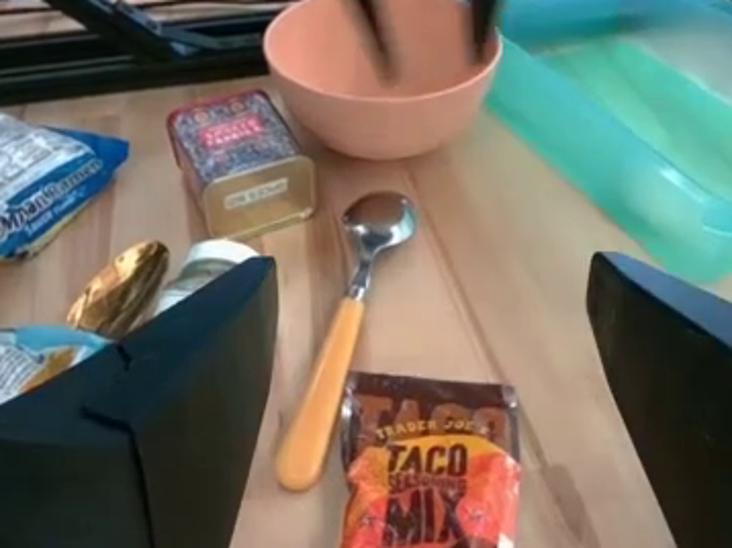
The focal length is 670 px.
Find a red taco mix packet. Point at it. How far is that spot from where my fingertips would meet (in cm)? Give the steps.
Where the fingertips would meet: pixel (451, 291), depth ≈ 10.9 cm
Red taco mix packet: pixel (432, 457), depth ≈ 27.7 cm
Ahead = object depth − fingertip depth = 27.7 − 10.9 = 16.8 cm
Right of the fingertips ≈ 0.9 cm
Down from the fingertips ≈ 9.8 cm
Total distance = √(ahead² + right² + down²) = √(16.8² + 0.9² + 9.8²) = 19.5 cm
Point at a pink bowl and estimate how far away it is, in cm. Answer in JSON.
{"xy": [377, 119], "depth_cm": 38.0}
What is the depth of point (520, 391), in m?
0.312
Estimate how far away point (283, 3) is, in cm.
61.0
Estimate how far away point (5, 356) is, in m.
0.274
